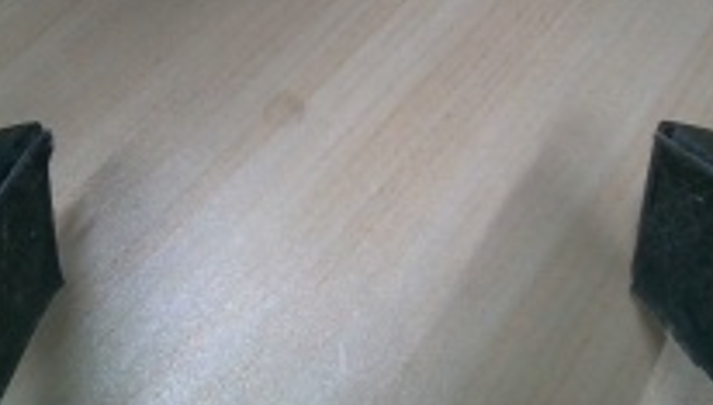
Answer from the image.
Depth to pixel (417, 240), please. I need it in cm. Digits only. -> 10.9
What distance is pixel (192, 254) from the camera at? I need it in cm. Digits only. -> 10.5
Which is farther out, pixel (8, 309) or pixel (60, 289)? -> pixel (60, 289)
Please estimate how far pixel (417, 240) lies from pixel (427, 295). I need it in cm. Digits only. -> 0.8
